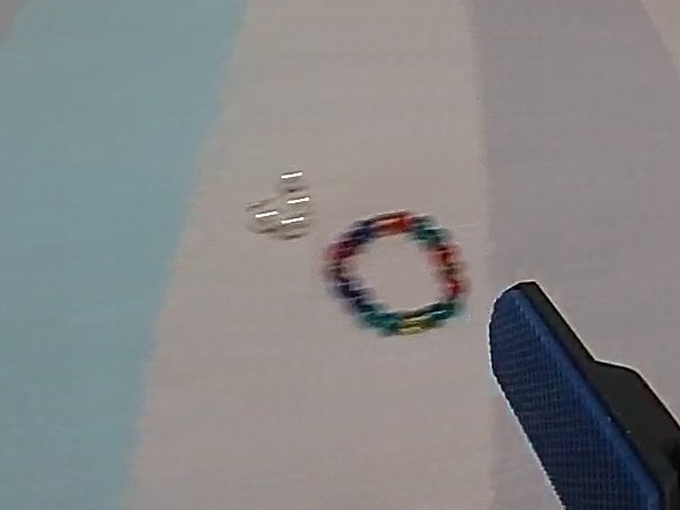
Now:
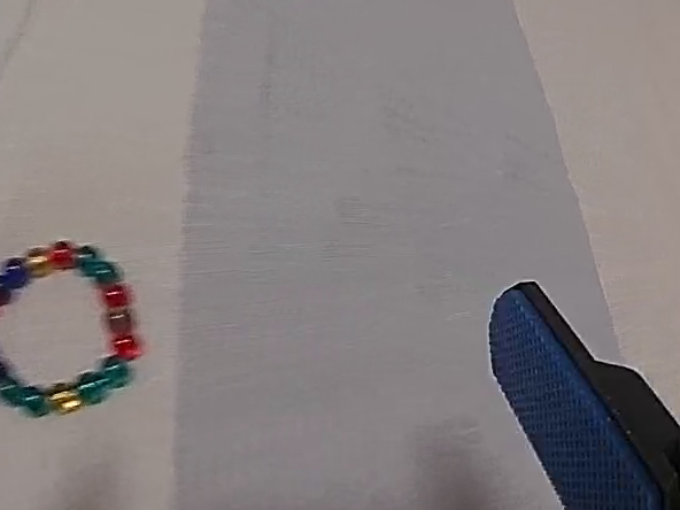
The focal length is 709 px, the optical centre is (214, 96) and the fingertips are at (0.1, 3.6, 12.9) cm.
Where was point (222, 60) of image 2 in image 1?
[495, 96]
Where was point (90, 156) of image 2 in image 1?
[411, 153]
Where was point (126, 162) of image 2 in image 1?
[439, 161]
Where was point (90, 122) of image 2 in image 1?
[406, 127]
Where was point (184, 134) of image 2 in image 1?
[480, 145]
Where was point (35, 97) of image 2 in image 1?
[358, 101]
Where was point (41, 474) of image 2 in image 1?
[396, 377]
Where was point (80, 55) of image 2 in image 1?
[389, 75]
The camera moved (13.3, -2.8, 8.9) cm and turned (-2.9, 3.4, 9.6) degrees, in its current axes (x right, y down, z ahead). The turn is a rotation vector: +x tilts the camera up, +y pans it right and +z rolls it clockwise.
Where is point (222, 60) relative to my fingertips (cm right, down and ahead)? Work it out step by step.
Same point in image 1: (495, 96)
Lens distortion: too large to triangulate
Depth ≈ 30.8 cm
Right of the camera = (x - centre x) * depth / focal length = (222 - 214) * 30.8 / 709 = 0.3 cm
Down from the camera = (y - centre y) * depth / focal length = (60 - 96) * 30.8 / 709 = -1.6 cm
Offset = (right, down, depth) - fingertips = (0.3, -1.6, 30.8) - (0.1, 3.6, 12.9) = (0.2, -5.2, 17.9) cm
Between the fingers? no
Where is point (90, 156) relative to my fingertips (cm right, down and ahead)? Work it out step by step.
Same point in image 1: (411, 153)
Lens distortion: small
Without the rotation = (411, 153) rotated by (2.9, -3.4, -9.6) degrees = (370, 87)
Disparity in x = 370 - 90 = 280 px
Pixels from centre = 370 - 214 = 156 px
Depth = (focal length * move right - pixels from centre * move ahead) / disparity = (709 * 13.3 - 156 * 8.9) / 280 = (9429.7 - 1388.4) / 280 = 8041.3 / 280 = 28.7 cm
Right of the camera = (x - centre x) * depth / focal length = (90 - 214) * 28.7 / 709 = -5.0 cm
Down from the camera = (y - centre y) * depth / focal length = (156 - 96) * 28.7 / 709 = 2.4 cm
Offset = (right, down, depth) - fingertips = (-5.0, 2.4, 28.7) - (0.1, 3.6, 12.9) = (-5.1, -1.2, 15.8) cm
Between the fingers? no
